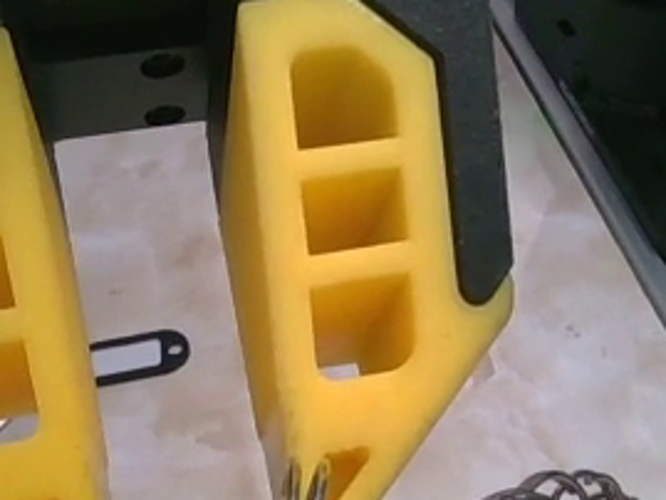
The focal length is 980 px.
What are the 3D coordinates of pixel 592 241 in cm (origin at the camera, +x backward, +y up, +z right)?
(-40.7, 0.3, 10.5)

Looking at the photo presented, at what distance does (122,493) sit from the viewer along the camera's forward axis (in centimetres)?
35.0

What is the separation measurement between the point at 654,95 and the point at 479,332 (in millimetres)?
358

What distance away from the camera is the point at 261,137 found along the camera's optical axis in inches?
3.86

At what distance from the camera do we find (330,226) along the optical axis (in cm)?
10.6

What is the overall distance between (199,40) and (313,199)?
46mm

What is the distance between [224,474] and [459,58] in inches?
10.71

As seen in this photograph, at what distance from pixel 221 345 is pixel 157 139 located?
14.6 centimetres

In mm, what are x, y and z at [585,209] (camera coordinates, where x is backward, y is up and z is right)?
(-421, 17, 106)

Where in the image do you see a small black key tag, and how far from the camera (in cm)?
(134,355), 39.3 cm

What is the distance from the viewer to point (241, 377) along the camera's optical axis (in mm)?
380

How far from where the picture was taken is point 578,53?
18.83 inches

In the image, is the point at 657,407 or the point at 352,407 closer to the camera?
the point at 352,407

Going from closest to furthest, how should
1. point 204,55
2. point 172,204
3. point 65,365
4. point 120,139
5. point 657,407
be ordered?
point 65,365
point 204,55
point 657,407
point 172,204
point 120,139

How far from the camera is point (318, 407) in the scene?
0.099 m

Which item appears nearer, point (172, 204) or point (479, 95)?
point (479, 95)

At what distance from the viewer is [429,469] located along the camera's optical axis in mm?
341

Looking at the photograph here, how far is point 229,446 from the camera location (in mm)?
358
